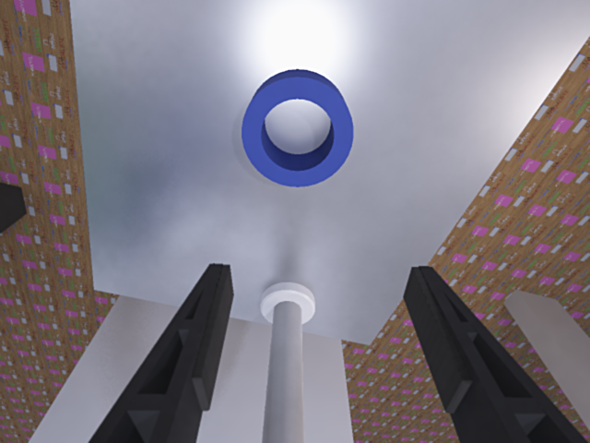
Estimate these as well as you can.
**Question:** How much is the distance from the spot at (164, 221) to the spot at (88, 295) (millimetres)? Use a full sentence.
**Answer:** As the crow flies, the spot at (164, 221) to the spot at (88, 295) is 1743 millimetres.

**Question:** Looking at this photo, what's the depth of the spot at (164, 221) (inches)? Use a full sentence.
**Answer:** The distance from the camera to the spot at (164, 221) is 17.8 inches.

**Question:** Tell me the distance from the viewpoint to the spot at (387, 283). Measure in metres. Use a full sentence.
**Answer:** The depth of the spot at (387, 283) is 0.514 metres.

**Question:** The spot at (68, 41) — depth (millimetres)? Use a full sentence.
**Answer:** In camera coordinates, the spot at (68, 41) has a depth of 1103 millimetres.

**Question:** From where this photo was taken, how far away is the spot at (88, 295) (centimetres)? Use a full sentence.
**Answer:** The depth of the spot at (88, 295) is 182.3 centimetres.

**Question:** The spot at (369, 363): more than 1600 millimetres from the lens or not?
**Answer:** yes

